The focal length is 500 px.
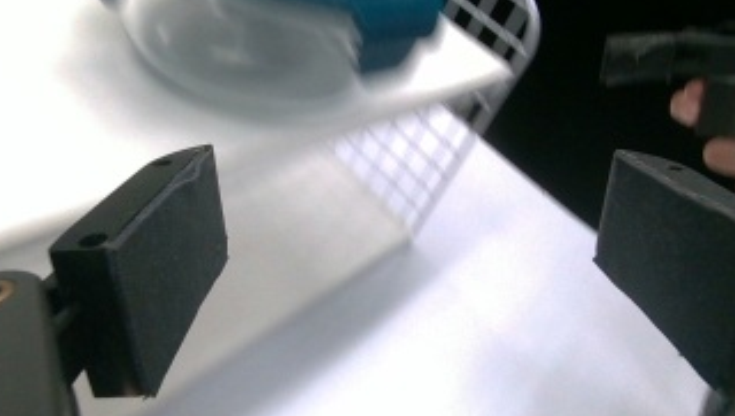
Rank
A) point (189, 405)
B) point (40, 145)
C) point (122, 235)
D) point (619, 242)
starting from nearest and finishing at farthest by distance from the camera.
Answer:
point (122, 235), point (619, 242), point (40, 145), point (189, 405)

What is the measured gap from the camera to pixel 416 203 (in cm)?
53.0

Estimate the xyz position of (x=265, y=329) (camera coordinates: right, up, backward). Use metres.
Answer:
(-0.073, -0.088, -0.365)

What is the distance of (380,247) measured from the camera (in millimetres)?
455

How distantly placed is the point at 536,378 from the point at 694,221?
38.7 centimetres

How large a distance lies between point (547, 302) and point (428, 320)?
143 mm

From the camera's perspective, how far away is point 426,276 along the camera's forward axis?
46.5 cm

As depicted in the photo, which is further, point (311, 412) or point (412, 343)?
point (412, 343)

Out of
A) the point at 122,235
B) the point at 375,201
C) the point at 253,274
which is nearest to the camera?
the point at 122,235

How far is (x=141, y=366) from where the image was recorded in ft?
0.26

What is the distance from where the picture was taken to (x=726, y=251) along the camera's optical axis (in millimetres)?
77

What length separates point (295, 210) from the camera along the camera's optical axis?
0.45 meters

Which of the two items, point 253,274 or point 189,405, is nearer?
point 189,405

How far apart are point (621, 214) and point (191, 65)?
188mm

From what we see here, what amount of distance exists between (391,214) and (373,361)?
0.15 metres

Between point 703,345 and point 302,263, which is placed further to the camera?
point 302,263

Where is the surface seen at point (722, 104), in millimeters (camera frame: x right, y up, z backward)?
(145, 42, -196)

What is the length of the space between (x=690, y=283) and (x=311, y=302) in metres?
0.34

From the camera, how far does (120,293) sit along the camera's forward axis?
0.07 metres

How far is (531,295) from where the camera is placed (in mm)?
496

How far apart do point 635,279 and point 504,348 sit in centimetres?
36.5

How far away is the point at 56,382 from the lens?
5.5 cm

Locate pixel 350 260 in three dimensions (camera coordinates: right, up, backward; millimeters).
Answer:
(-14, -45, -432)
